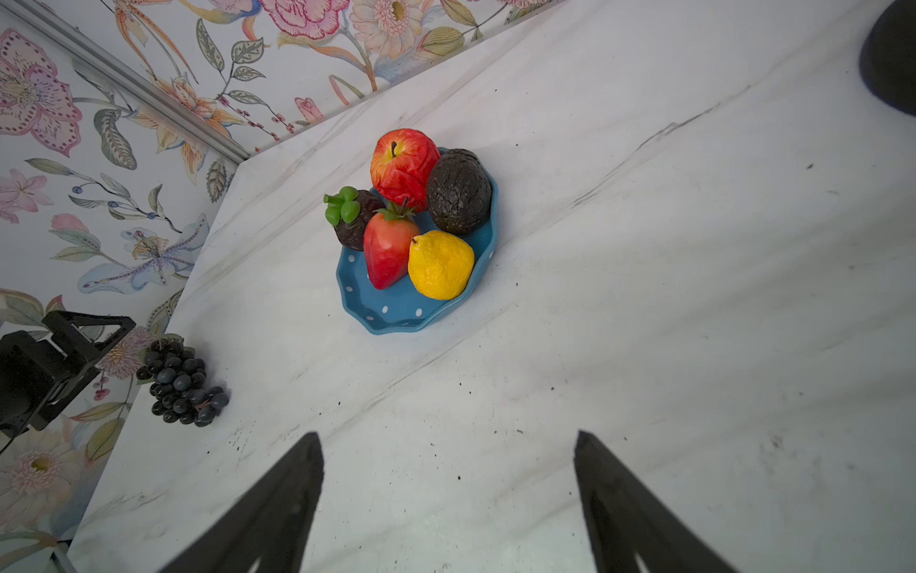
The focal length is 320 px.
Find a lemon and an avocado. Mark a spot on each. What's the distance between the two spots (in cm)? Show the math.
Lemon: at (440, 263), depth ~ 25.7 cm
Avocado: at (459, 189), depth ~ 26.1 cm
Difference in the image plane ~ 5.8 cm
Depth difference = 26.1 - 25.7 = 0.4 cm
Straight-line distance = sqrt(difference in the image plane**2 + depth difference**2) = sqrt(5.8**2 + 0.4**2) = 5.8 cm
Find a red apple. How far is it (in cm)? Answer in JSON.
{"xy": [405, 156], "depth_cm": 29.7}
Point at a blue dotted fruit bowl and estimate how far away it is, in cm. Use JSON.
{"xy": [396, 309], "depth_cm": 32.0}
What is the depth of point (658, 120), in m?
0.261
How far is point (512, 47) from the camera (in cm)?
39.3
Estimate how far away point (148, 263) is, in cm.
63.5
